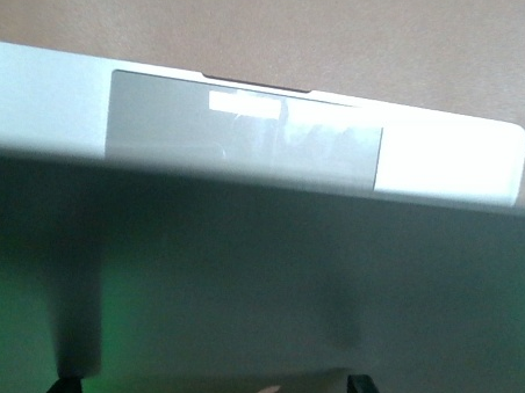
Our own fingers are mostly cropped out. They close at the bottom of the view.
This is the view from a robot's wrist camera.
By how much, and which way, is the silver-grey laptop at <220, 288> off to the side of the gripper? Right 0.4 centimeters.
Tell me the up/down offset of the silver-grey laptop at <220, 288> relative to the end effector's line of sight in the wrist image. Up 4.7 centimeters.
